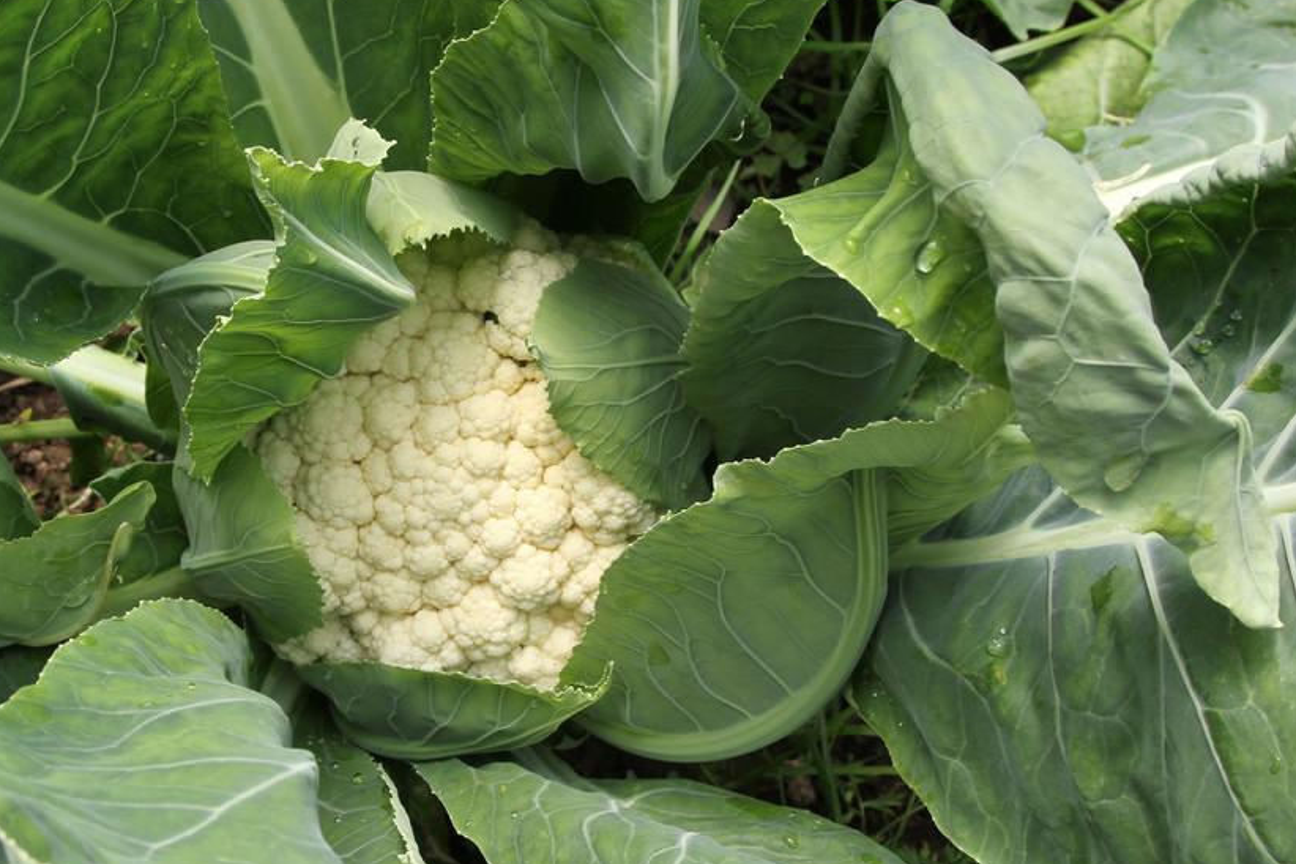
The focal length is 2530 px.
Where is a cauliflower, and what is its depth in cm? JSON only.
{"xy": [451, 478], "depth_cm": 86.1}
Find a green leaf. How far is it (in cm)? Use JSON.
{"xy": [1047, 298], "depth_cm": 70.4}
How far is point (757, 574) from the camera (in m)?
0.822
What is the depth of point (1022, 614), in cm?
85.7
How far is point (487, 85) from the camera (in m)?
0.818
